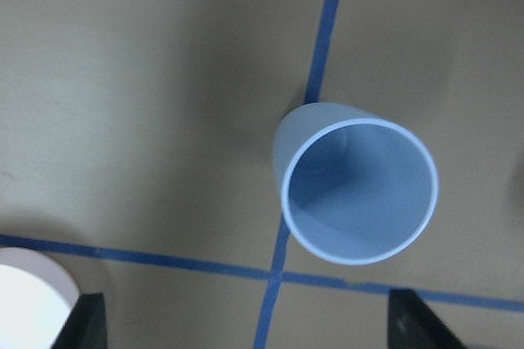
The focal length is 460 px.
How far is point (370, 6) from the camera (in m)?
0.307
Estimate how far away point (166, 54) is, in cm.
31.8
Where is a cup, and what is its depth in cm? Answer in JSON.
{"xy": [356, 177], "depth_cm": 30.3}
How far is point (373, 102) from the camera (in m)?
0.325
